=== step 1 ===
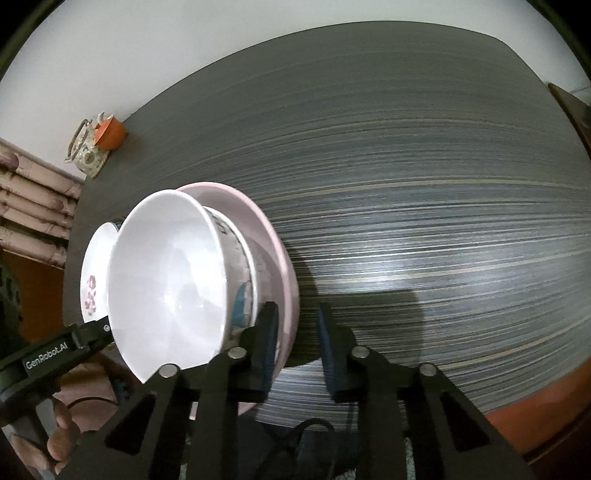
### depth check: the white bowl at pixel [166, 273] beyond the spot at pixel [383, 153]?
no

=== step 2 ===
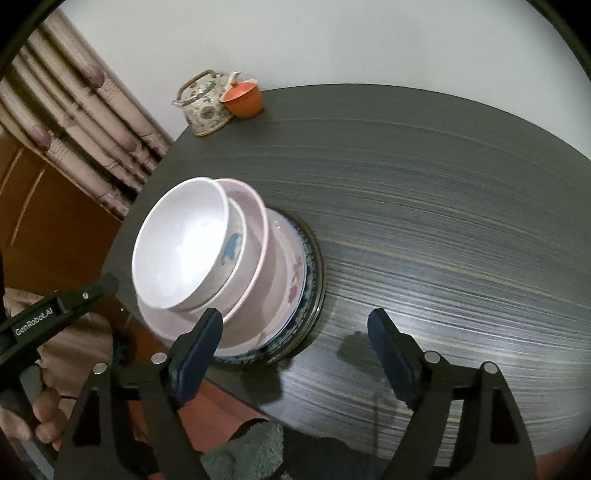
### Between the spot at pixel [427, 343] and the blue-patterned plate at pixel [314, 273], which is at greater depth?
the blue-patterned plate at pixel [314, 273]

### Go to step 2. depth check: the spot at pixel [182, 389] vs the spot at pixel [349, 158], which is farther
the spot at pixel [349, 158]

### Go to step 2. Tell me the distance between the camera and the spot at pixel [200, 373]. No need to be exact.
3 in

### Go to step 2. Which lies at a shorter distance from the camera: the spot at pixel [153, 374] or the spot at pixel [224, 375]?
the spot at pixel [153, 374]

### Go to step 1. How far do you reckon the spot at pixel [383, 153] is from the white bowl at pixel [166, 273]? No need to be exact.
8 in

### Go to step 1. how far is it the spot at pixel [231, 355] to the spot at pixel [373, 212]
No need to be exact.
6 in

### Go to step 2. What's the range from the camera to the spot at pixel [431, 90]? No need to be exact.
13 in

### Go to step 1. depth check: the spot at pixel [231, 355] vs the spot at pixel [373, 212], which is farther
the spot at pixel [373, 212]

